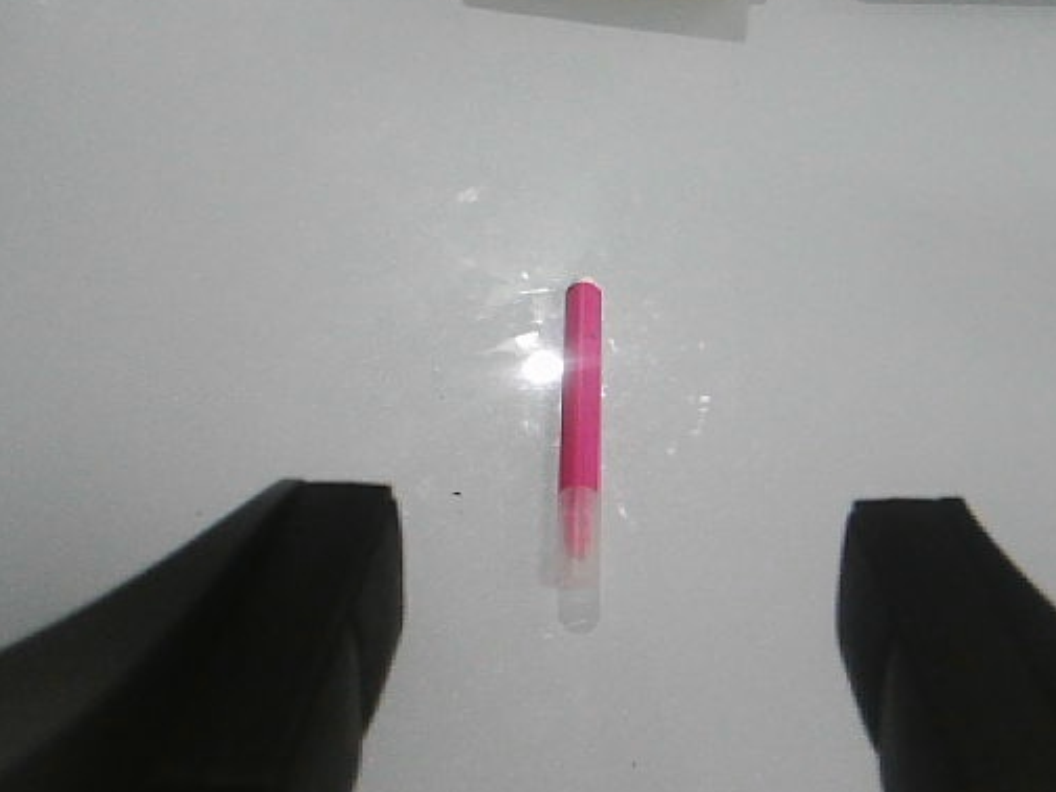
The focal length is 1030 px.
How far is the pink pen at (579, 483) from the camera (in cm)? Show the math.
Actual size: about 14.2 cm
Opposite edges: (579, 281), (579, 629)
Apparent size = 629 - 281 = 348 px
Depth = focal length * actual size / apparent size = 1030 * 14.2 / 348 = 42.0 cm
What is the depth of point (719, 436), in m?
0.41
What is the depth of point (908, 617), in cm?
9.1
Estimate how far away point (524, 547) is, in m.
0.38
